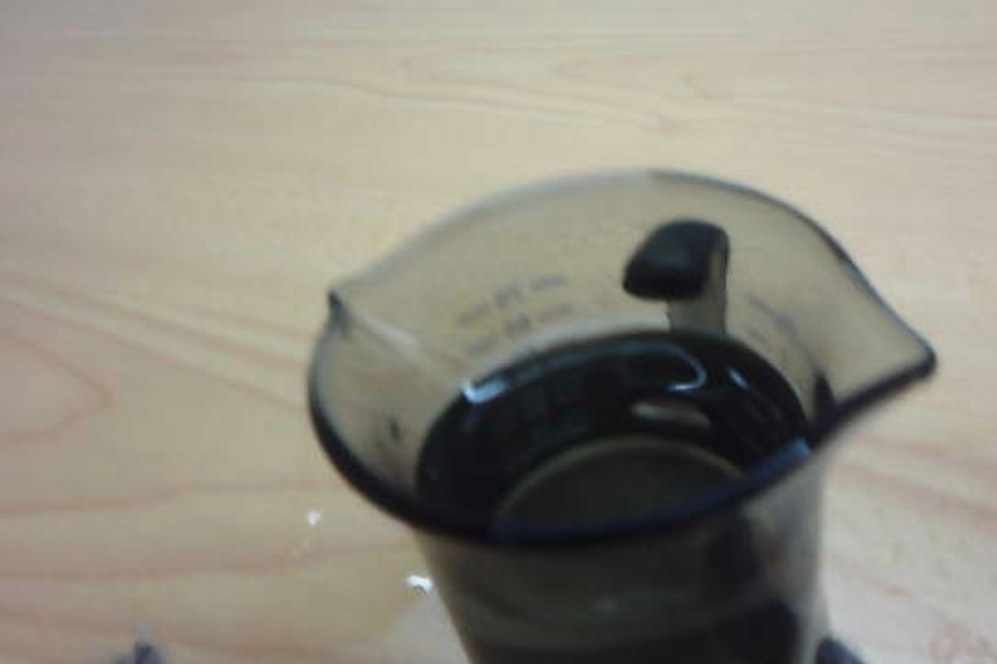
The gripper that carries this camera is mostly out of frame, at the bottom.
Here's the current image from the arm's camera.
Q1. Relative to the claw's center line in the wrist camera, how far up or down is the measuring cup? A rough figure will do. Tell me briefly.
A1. Jog 1 centimetre up.

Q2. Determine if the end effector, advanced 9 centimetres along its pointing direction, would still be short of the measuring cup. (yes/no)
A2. no

